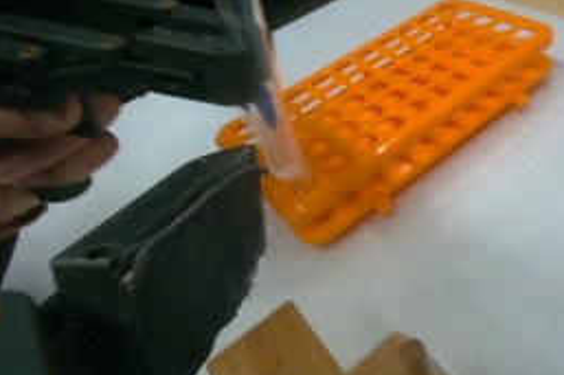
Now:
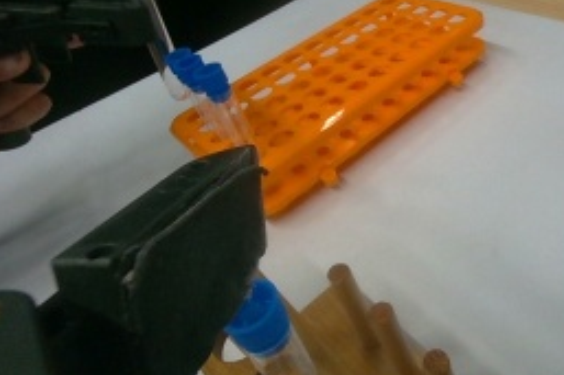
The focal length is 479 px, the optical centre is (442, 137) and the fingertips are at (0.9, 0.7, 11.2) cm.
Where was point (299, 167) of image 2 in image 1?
[352, 194]
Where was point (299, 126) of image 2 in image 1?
[353, 147]
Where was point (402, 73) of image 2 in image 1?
[466, 93]
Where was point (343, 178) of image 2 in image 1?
[397, 207]
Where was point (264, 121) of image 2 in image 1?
[315, 139]
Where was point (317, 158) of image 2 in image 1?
[371, 184]
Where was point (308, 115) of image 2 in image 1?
[363, 135]
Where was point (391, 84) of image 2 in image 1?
[454, 105]
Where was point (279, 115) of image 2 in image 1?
[332, 132]
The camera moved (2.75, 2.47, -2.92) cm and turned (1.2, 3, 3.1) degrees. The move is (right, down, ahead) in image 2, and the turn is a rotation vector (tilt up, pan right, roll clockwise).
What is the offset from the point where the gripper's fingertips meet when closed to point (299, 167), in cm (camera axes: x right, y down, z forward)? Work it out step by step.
Match in image 1: (352, 194)
Lens distortion: small
With the camera's turn undone = (352, 194) rotated by (-1.2, -3, -3.1) degrees = (329, 210)
Parallax in y = 210 - 167 = 43 px
Pixels from centre = 210 - 137 = 73 px
Depth = (focal length * move down - pixels from centre * move ahead) / parallax = (479 * 2.47 - 73 * (-2.92)) / 43 = (1183.13 - (-213.16)) / 43 = 1396.29 / 43 = 32.5 cm
Right of the camera = (x - centre x) * depth / focal length = (299 - 442) * 32.5 / 479 = -9.7 cm
Down from the camera = (y - centre y) * depth / focal length = (167 - 137) * 32.5 / 479 = 2.0 cm
From the fingertips = (right, down, depth) - fingertips = (-9.7, 2.0, 32.5) - (0.9, 0.7, 11.2) = (-10.6, 1.3, 21.3) cm
Between the fingers? no
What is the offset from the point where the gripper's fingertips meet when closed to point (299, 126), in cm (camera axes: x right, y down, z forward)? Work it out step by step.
Match in image 1: (353, 147)
Lens distortion: small
With the camera's turn undone = (353, 147) rotated by (-1.2, -3, -3.1) degrees = (328, 163)
Parallax in y = 163 - 126 = 37 px
Pixels from centre = 163 - 137 = 26 px
Depth = (focal length * move down - pixels from centre * move ahead) / parallax = (479 * 2.47 - 26 * (-2.92)) / 37 = (1183.13 - (-75.92)) / 37 = 1259.05 / 37 = 34.0 cm
Right of the camera = (x - centre x) * depth / focal length = (299 - 442) * 34.0 / 479 = -10.2 cm
Down from the camera = (y - centre y) * depth / focal length = (126 - 137) * 34.0 / 479 = -0.8 cm
From the fingertips = (right, down, depth) - fingertips = (-10.2, -0.8, 34.0) - (0.9, 0.7, 11.2) = (-11.1, -1.5, 22.8) cm
Between the fingers? no
